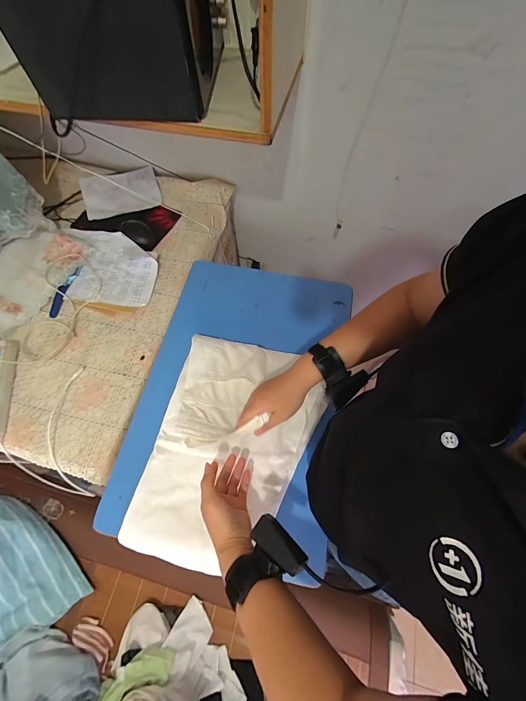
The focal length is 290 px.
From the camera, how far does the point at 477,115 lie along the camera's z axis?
2.010 ft

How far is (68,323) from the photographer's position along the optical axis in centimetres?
68.6

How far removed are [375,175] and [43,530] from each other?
4.190 feet

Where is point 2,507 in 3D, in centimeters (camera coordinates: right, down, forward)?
(-69.5, 41.9, 77.8)

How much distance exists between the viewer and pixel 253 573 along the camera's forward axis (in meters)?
0.335

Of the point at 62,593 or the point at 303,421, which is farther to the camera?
the point at 62,593

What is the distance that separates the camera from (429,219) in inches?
32.46

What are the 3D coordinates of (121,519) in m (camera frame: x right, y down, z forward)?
(-0.240, 0.286, 0.494)

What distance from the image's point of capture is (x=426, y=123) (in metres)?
0.619

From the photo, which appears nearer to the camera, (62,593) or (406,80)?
(406,80)

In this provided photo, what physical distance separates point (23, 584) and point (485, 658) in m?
0.991

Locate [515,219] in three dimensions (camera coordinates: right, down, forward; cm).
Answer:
(20.6, -10.7, 23.7)

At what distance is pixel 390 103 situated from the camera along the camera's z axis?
615mm

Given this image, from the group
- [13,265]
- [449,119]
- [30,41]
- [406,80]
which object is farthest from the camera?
[13,265]

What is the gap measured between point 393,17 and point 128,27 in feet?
1.741

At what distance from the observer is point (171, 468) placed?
526 mm

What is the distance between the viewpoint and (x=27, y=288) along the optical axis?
2.282 ft

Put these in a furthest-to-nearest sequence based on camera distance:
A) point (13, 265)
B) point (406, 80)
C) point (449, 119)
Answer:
1. point (13, 265)
2. point (449, 119)
3. point (406, 80)

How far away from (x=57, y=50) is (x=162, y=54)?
0.144 meters

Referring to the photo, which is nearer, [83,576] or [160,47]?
[160,47]

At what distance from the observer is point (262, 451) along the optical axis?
1.773ft

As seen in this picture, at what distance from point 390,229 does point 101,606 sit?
1279 mm

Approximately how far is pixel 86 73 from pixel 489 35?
64.5 centimetres
